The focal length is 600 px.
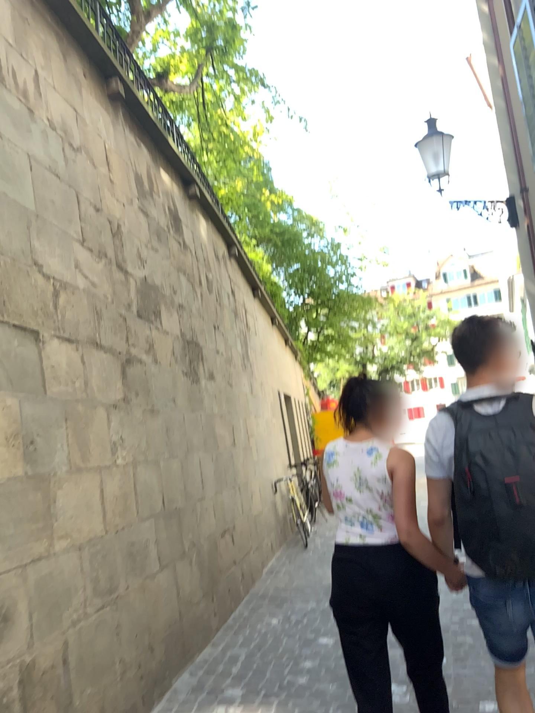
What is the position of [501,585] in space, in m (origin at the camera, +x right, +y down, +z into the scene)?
(0.71, 0.70, 1.82)

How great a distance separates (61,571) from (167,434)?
168cm

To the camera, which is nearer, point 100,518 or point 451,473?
point 451,473

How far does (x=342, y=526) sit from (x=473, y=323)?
90cm

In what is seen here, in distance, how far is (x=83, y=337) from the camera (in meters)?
3.29

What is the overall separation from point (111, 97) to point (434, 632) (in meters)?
4.28

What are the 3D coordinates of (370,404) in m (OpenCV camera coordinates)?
(0.39, 0.19, 2.32)

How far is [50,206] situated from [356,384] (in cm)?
194

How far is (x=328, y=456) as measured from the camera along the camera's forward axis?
235 centimetres

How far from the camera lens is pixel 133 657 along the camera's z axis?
3.26 metres

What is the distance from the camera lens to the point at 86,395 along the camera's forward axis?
127 inches

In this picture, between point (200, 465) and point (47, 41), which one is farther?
point (200, 465)

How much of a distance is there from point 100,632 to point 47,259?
1873mm

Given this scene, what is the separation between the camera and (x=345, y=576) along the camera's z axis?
7.25ft

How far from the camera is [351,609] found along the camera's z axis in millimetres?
2180

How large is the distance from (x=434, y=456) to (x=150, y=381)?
8.49 ft

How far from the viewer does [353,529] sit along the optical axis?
226 centimetres

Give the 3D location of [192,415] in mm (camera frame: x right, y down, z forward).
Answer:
(-633, 503, 4977)

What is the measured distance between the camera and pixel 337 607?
87.5 inches

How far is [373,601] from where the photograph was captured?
2.16 m

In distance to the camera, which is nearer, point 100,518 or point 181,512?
point 100,518

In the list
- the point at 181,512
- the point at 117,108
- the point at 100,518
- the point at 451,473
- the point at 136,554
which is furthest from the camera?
the point at 117,108

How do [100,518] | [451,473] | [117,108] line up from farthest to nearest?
[117,108] > [100,518] > [451,473]
